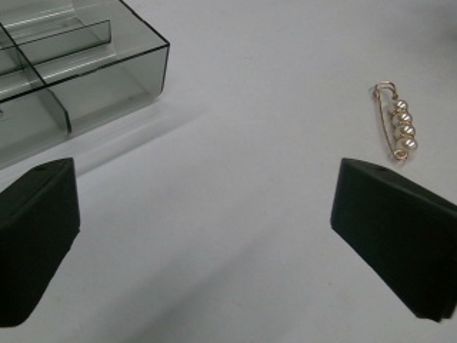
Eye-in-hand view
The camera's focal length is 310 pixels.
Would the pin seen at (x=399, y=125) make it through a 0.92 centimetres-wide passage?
No.
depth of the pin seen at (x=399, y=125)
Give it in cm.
21.5 centimetres.
